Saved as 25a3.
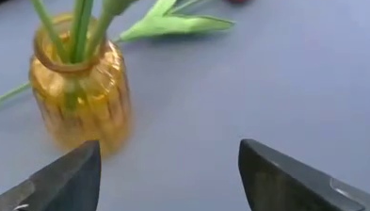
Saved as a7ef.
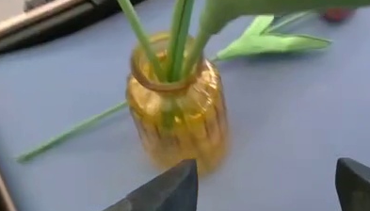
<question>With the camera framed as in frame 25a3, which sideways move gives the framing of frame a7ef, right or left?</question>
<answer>left</answer>
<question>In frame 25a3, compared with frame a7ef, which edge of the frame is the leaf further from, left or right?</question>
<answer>right</answer>
